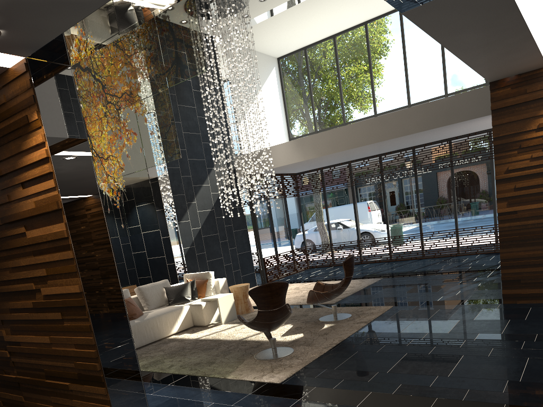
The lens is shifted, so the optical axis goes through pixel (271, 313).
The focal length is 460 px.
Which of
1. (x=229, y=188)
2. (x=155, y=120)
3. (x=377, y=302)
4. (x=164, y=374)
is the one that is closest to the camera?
(x=155, y=120)

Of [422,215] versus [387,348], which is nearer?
[387,348]

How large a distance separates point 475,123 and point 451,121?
78 centimetres

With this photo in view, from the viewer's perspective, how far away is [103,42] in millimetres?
2797

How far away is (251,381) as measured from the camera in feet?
15.5

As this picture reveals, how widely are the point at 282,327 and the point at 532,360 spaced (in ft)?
11.5

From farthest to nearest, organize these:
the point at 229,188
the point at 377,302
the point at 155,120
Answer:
1. the point at 229,188
2. the point at 377,302
3. the point at 155,120

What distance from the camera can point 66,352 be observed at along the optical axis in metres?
3.40

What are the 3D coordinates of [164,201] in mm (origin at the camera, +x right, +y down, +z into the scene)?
(-2194, -2293, 9343)

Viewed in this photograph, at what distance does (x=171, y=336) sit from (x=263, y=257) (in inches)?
204

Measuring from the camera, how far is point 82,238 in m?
3.13

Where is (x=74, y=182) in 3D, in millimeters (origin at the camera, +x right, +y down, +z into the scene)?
(-1329, -882, 3085)

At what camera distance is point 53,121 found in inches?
117

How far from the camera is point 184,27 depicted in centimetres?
358

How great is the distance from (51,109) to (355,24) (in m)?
10.7

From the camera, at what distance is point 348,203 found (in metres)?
12.6

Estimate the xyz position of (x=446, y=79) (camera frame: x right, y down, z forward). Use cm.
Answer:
(401, -538, 1051)

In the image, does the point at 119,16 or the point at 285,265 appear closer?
the point at 119,16

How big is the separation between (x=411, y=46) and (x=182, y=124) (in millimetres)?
5760

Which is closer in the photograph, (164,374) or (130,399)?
(130,399)

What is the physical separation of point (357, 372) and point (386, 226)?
8503mm

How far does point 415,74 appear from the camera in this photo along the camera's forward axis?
10.9m

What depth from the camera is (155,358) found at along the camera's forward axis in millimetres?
6240
